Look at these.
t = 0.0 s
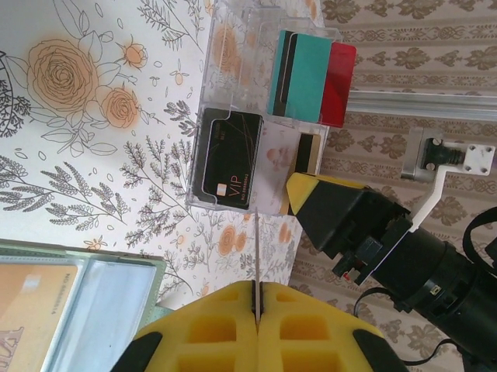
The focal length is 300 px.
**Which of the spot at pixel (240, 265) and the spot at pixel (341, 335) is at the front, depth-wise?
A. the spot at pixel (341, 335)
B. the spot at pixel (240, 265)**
A

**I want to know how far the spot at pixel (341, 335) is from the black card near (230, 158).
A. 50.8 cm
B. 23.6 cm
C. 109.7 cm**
B

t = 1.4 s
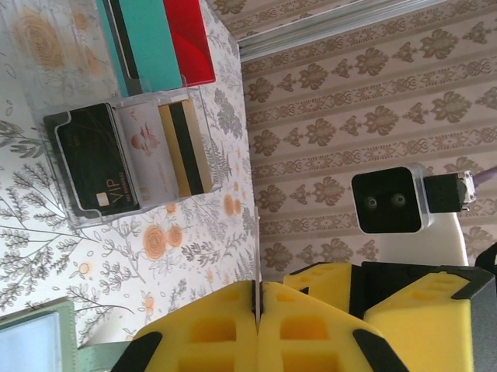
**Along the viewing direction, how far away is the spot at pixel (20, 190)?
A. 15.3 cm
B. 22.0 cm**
B

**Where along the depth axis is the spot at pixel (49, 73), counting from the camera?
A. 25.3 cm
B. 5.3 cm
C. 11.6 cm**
A

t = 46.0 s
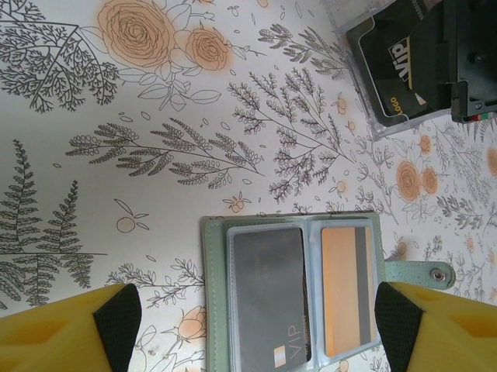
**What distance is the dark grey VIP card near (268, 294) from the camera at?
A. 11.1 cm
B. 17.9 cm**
B

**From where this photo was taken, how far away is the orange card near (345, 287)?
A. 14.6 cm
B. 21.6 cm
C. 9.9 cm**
B

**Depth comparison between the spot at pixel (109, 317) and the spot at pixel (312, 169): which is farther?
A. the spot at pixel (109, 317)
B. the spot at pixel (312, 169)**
B

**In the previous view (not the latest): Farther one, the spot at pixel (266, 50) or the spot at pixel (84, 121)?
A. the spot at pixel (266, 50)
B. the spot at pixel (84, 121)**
A

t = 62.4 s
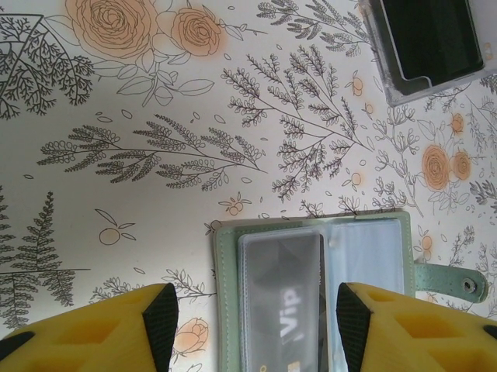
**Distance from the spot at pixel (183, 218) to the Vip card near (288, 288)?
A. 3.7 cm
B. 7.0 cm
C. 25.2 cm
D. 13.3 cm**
B

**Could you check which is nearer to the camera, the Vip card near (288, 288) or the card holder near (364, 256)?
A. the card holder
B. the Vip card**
B

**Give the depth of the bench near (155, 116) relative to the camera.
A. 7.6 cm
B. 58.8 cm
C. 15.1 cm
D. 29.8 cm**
C

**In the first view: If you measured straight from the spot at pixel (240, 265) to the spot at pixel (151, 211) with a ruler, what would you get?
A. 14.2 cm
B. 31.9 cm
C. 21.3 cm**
C

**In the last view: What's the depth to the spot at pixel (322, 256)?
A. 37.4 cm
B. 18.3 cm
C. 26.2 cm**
B

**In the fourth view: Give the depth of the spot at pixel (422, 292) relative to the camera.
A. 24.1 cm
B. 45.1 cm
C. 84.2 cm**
A

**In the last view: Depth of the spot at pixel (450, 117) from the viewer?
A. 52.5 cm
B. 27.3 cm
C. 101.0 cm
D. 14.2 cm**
B

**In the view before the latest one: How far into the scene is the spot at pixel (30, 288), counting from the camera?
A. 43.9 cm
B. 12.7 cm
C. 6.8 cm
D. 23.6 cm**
B

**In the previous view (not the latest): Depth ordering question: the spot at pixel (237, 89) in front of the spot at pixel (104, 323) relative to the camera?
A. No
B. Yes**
A

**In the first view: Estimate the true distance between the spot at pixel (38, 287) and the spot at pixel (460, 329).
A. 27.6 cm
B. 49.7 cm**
A

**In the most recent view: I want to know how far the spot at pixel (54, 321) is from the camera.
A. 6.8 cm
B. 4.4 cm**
A

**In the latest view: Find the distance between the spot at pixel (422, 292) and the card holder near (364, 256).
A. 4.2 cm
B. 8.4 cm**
B

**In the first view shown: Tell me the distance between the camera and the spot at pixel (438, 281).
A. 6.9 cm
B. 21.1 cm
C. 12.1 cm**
B

